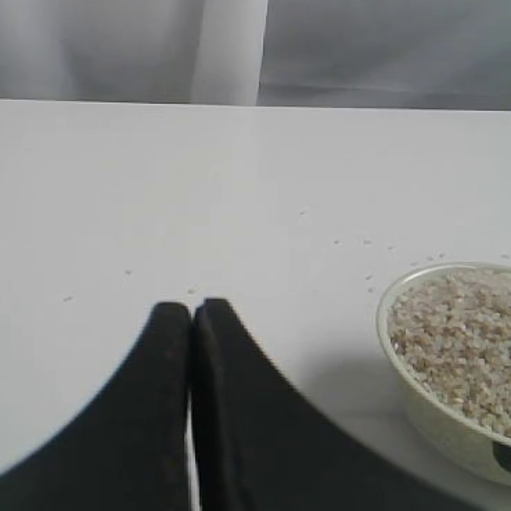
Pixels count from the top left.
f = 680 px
Query: How much do the fingers need to go left or right to get in line with the bowl near (x=399, y=357)? Tell me briefly.
Result: 0.095 metres to the right or so.
Query: Project the fingertip-to-bowl near (x=399, y=357) vector onto the approach axis: how long is it? Tell me briefly.
Result: Roughly 0.164 metres ahead of the tips.
